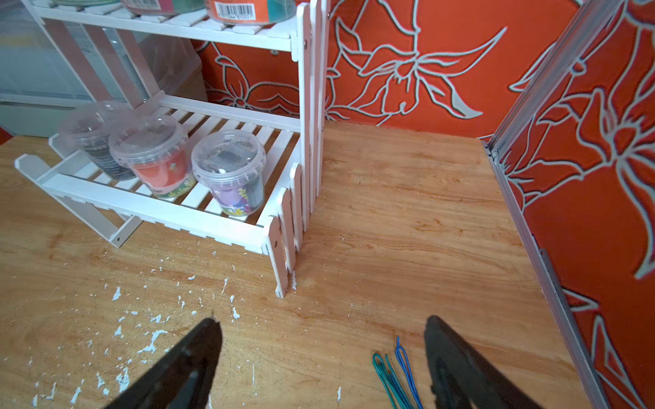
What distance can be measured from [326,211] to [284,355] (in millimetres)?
221

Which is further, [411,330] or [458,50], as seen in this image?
[458,50]

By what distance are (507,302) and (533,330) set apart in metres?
0.04

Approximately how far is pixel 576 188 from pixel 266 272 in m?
0.54

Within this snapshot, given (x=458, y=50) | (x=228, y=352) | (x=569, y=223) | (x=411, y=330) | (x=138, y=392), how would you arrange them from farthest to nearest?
(x=458, y=50)
(x=569, y=223)
(x=411, y=330)
(x=228, y=352)
(x=138, y=392)

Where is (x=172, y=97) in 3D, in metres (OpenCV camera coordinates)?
(-0.254, -0.163, 0.392)

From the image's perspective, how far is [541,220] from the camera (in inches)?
17.77

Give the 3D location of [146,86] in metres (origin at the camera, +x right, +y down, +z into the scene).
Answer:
(-0.280, -0.170, 0.369)

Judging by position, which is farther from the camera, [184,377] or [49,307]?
[49,307]

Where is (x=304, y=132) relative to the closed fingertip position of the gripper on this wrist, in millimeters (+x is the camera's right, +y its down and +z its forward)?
(-18, -117, 148)

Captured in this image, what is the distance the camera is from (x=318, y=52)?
22.5 centimetres

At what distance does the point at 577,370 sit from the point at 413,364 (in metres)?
0.22

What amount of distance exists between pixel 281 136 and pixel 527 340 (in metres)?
0.43

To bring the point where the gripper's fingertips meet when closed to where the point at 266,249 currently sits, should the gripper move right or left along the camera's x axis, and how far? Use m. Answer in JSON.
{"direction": "left", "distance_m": 0.054}

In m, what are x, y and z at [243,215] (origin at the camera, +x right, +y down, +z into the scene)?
(-0.087, 0.017, 0.259)

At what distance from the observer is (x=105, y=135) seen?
0.790 feet

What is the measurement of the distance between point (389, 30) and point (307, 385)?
0.59m

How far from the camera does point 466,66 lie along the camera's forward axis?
1.630ft

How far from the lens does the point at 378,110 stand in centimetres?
59.8

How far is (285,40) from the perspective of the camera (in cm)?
18.7

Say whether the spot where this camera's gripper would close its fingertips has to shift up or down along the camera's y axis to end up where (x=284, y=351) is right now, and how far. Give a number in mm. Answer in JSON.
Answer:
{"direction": "down", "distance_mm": 130}

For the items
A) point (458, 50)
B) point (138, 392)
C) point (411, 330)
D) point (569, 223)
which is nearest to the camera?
point (138, 392)

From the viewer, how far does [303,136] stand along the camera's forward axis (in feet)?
0.81

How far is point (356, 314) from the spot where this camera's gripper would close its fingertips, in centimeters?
25.1

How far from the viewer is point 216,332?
3.68 inches

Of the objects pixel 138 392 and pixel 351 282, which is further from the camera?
pixel 351 282

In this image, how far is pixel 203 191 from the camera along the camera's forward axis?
26.8 centimetres
